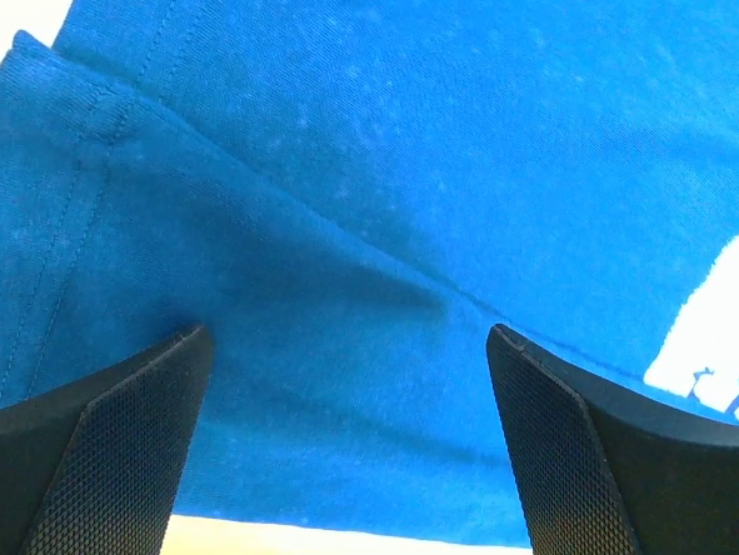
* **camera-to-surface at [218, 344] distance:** 0.15 metres.
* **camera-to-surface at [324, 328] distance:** 0.16 metres.
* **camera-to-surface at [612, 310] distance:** 0.21 metres.
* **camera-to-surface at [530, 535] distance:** 0.11 metres.
